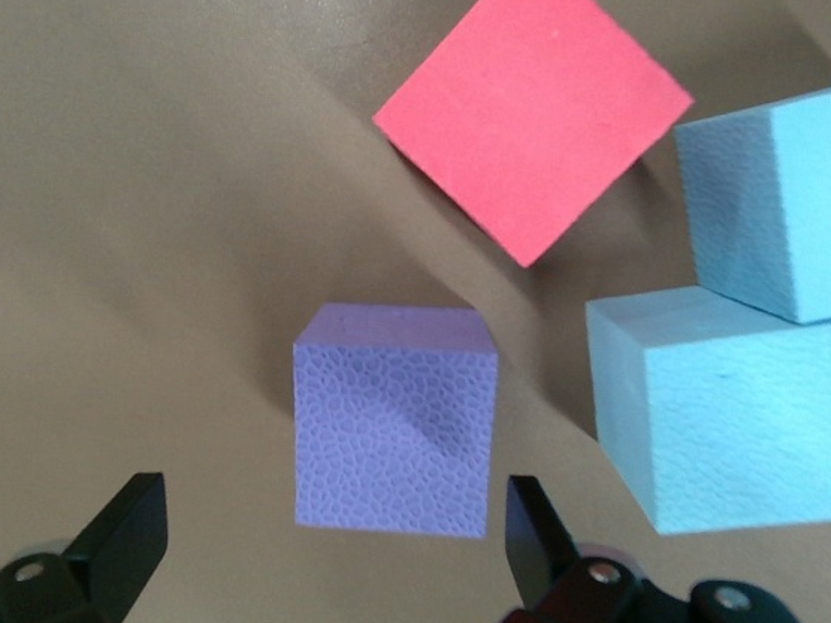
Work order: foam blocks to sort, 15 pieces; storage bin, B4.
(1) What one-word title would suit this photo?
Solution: Blocks
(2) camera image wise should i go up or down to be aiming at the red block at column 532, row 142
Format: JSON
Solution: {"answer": "up"}
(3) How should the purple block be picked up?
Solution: Gently, by opposite sides
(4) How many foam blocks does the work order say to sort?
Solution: 15 pieces
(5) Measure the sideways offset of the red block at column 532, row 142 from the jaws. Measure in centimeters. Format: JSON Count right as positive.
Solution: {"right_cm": 5.4}
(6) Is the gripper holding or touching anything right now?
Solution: No, its jaws are open and aren't touching anything.
